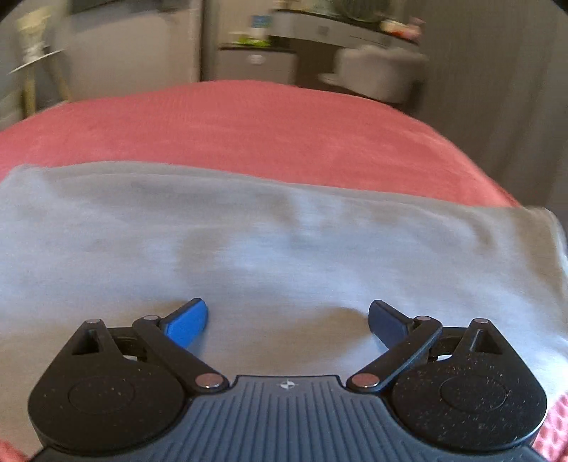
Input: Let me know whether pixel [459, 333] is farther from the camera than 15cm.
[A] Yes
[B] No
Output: [B]
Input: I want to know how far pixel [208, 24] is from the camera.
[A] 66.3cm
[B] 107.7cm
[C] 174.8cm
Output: [B]
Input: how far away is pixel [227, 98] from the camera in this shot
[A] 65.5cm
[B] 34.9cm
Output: [B]
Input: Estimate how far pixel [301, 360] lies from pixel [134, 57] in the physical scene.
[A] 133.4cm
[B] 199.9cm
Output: [B]
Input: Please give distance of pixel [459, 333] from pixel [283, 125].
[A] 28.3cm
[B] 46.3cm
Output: [A]
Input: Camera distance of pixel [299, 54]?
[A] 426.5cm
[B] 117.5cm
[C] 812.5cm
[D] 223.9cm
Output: [B]
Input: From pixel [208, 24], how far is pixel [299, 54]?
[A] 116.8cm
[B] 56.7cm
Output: [B]
